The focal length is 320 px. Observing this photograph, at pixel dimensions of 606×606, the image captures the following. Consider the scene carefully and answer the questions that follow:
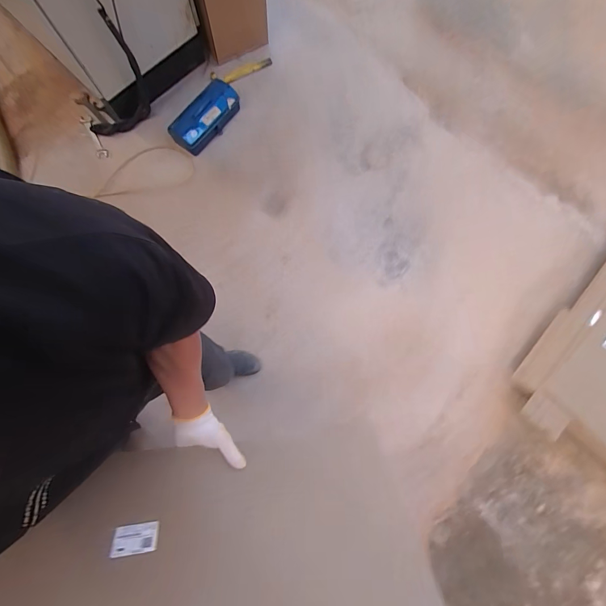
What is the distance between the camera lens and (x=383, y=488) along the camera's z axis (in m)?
1.282

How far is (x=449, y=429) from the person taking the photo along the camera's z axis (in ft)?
4.489

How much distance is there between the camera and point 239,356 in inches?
54.73

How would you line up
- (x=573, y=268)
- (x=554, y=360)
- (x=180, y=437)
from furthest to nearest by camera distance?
(x=573, y=268) > (x=554, y=360) > (x=180, y=437)

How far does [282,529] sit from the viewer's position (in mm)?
538

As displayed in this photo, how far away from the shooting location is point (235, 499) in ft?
1.845

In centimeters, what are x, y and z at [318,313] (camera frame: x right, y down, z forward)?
(7.0, 4.7, 144.9)

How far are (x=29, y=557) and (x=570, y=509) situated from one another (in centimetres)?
182.2

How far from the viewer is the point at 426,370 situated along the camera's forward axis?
1.413m

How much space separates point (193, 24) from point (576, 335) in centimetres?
195.9

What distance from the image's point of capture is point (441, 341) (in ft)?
4.735

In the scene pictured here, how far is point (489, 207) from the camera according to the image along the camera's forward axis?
61.74 inches

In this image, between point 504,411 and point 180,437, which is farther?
point 504,411

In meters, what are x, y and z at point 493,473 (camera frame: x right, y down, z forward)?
(0.814, 0.727, 1.382)

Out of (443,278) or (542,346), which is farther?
(443,278)

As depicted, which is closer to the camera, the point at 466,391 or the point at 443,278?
the point at 466,391

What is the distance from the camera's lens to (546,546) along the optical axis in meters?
1.320

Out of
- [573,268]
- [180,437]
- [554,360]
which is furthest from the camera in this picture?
[573,268]

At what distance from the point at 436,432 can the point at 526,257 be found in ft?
3.004

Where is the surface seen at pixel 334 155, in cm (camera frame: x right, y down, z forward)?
(15.1, -71.0, 155.7)

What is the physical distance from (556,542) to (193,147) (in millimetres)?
2279

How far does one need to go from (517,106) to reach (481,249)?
83.1 centimetres

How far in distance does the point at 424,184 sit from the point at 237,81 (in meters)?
1.054
